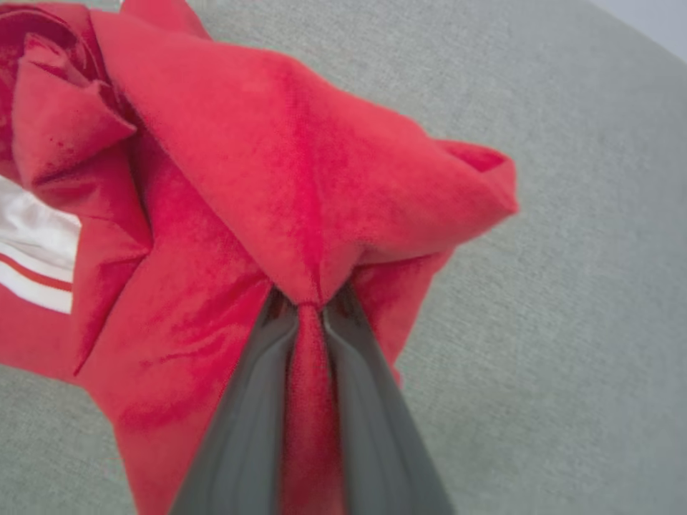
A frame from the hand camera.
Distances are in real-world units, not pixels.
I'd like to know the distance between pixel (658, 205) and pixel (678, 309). The estimated distance from pixel (678, 309) to pixel (658, 205) is 66 millimetres.
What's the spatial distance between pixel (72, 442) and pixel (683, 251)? The direct distance between pixel (72, 442) and pixel (683, 251) works out to 358 millimetres.
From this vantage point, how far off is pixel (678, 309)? The estimated depth of pixel (678, 309) from the camera is 226 millimetres.
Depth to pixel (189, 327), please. Measured from the camera, pixel (189, 327) is 108 millimetres away.
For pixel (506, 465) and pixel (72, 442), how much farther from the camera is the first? The depth of pixel (506, 465) exceeds that of pixel (72, 442) by 41 millimetres.
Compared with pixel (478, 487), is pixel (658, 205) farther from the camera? Yep.
